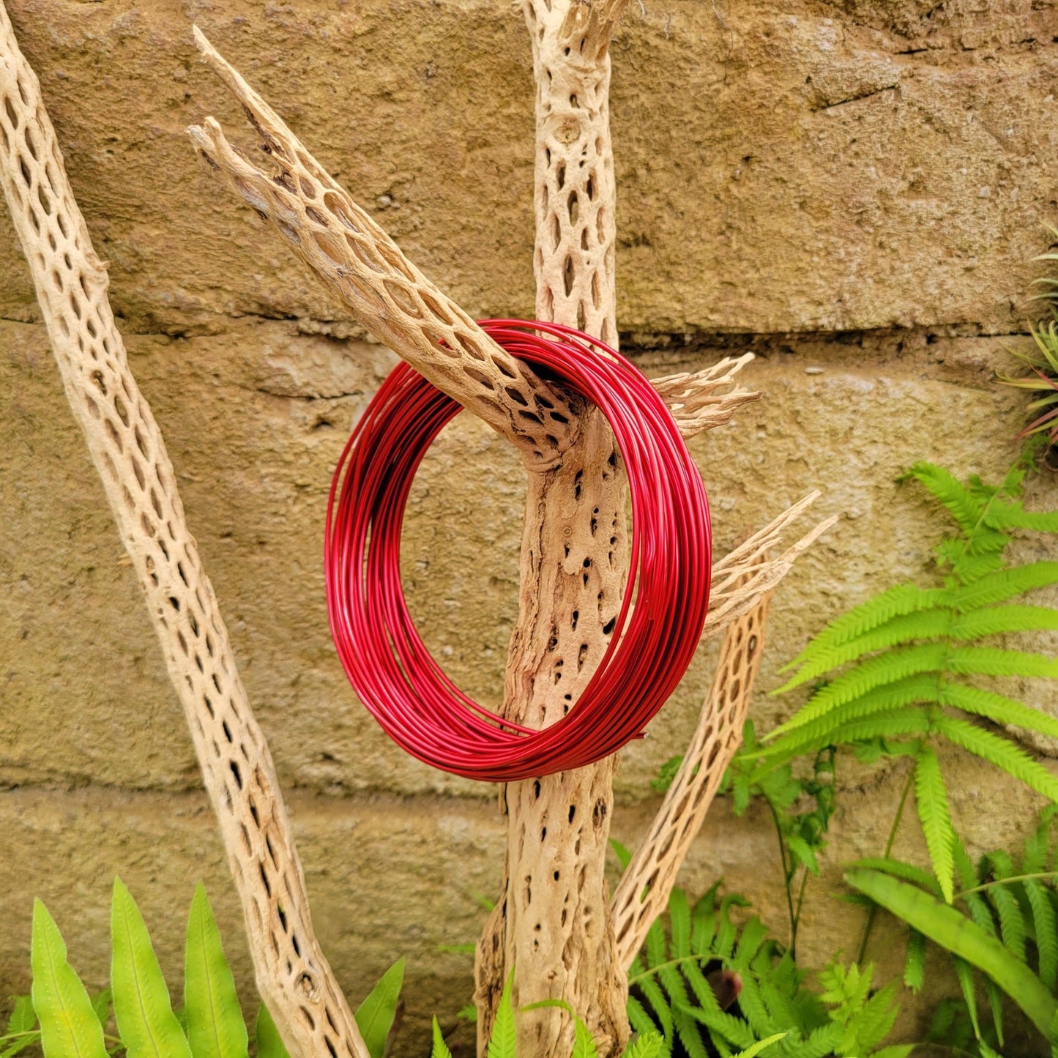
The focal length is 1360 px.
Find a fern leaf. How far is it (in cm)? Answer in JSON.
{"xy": [848, 715], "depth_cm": 40.9}
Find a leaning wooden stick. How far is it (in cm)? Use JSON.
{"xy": [691, 786], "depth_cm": 38.1}
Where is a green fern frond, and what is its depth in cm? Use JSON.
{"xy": [876, 641], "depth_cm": 40.0}
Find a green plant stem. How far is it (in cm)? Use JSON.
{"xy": [886, 855], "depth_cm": 43.5}
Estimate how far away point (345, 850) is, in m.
0.431
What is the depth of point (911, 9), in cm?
38.7
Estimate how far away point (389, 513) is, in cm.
35.1
